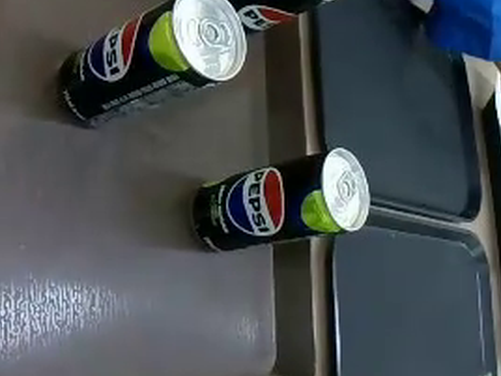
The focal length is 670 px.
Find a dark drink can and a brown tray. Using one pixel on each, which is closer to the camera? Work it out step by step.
Dark drink can: at (184, 45), depth ≈ 32.4 cm
Brown tray: at (92, 292), depth ≈ 39.9 cm
Comparison: 32.4 < 39.9
Answer: dark drink can
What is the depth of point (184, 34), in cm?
32.5
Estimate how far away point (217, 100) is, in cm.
50.8
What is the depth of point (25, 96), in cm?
38.1
